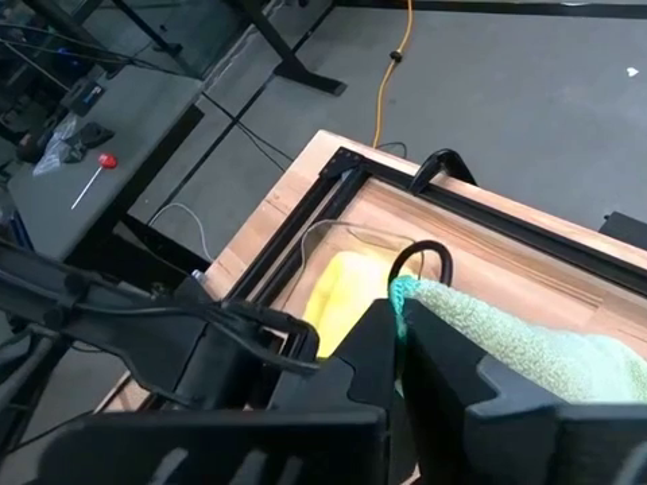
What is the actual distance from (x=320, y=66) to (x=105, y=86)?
6.453 feet

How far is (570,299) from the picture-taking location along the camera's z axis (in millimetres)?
424

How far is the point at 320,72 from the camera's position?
9.372ft

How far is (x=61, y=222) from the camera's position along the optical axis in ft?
2.89

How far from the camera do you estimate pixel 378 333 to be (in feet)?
0.28

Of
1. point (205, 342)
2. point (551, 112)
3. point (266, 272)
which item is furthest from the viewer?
point (551, 112)

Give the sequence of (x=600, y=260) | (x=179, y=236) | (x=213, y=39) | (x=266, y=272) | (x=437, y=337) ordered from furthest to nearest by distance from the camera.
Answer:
(x=213, y=39), (x=179, y=236), (x=266, y=272), (x=600, y=260), (x=437, y=337)

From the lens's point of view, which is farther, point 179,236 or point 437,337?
point 179,236

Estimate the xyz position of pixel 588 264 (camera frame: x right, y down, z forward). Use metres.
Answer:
(0.270, 0.023, 0.423)

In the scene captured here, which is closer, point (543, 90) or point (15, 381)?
point (15, 381)

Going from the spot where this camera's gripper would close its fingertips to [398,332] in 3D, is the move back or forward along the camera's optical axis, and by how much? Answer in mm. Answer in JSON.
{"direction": "back", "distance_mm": 20}

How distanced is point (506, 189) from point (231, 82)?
263.7 centimetres

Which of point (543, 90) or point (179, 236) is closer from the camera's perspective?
point (543, 90)

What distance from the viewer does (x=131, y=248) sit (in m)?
0.92

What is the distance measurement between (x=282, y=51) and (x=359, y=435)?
9.967ft

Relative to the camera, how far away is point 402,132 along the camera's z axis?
2112 millimetres

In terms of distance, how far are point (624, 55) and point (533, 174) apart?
0.60 meters

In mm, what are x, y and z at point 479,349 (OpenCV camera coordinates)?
(27, 19, 74)

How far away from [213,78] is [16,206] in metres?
2.94

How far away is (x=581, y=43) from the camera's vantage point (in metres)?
1.74

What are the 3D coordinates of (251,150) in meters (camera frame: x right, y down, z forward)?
(-0.449, -0.585, 2.814)

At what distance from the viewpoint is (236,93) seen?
11.133 ft

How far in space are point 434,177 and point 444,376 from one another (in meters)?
0.55

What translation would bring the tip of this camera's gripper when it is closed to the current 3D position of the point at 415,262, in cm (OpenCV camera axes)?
(9.8, 0.6, 43.7)

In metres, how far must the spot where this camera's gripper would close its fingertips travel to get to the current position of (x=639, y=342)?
0.38

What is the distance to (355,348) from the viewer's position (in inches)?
3.04

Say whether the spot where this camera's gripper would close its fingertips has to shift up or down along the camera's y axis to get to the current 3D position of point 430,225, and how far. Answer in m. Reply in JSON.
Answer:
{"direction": "up", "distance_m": 0.041}
